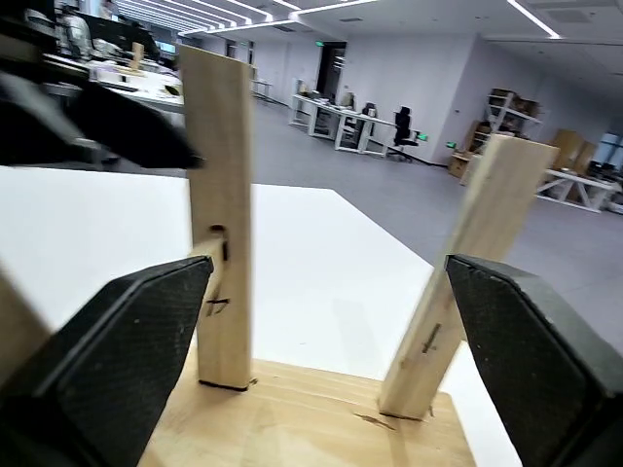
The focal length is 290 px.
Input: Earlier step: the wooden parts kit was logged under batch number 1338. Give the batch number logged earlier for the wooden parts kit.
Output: The batch number was 1338.
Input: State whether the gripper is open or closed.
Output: The gripper is open.
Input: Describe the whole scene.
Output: Two pale wooden posts stand on a flat wooden board, with black gripper jaws in the foreground on either side. A white tabletop lies beyond them. The background is a large indoor room with a grey floor, white desks, an office chair, shelves and bright strip lights on the ceiling.
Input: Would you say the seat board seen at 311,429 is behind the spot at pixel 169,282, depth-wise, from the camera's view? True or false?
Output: True
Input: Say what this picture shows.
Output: A gripper's dark jaws are spread in front of upright pale wooden pieces standing on a wooden board, with a white tabletop and an office-like room behind.
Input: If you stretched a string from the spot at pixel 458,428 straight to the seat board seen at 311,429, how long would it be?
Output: 5 inches
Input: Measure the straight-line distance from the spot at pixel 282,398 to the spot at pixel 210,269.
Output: 6 inches
